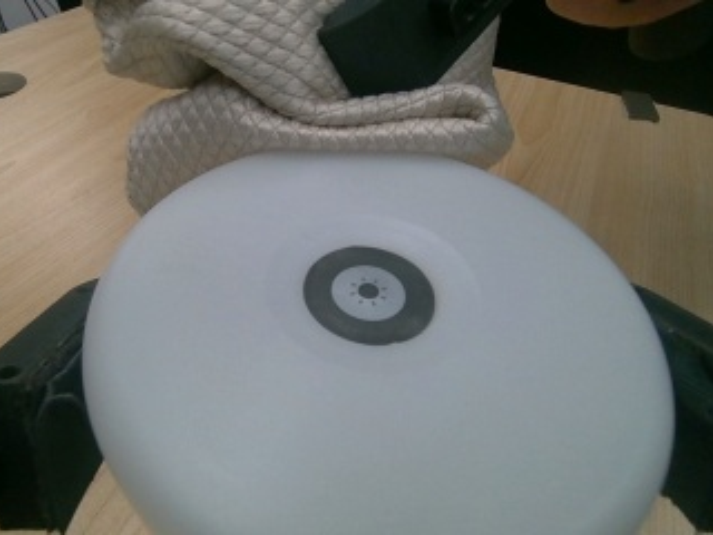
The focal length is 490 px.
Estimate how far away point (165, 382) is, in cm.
5.5
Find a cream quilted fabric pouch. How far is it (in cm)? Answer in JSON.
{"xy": [232, 50], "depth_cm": 8.9}
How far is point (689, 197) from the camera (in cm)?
29.3
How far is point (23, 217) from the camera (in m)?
0.264
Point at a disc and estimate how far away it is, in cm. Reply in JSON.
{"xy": [377, 364], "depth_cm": 5.7}
